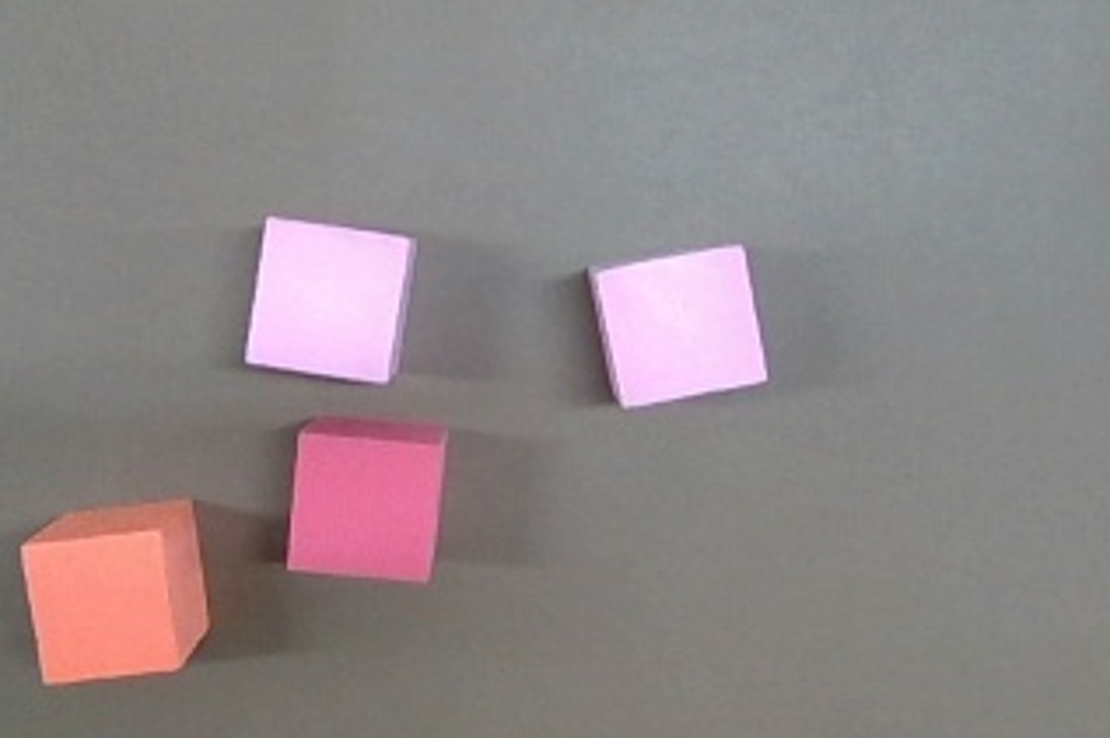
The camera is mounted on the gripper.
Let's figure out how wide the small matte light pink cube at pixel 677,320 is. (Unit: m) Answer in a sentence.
The estimated width of the small matte light pink cube at pixel 677,320 is 0.064 m.

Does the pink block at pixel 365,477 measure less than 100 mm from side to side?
Yes

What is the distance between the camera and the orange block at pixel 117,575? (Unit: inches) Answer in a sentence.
The depth of the orange block at pixel 117,575 is 22.3 in.

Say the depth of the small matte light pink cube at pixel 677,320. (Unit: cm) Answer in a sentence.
From where the picture was taken, the small matte light pink cube at pixel 677,320 is about 56.6 cm away.

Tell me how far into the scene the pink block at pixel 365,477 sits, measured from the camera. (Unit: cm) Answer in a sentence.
The distance between the lens and the pink block at pixel 365,477 is 56.9 cm.

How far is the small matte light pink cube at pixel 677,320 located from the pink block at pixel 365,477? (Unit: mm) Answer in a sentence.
The real-world distance between the small matte light pink cube at pixel 677,320 and the pink block at pixel 365,477 is approximately 146 mm.

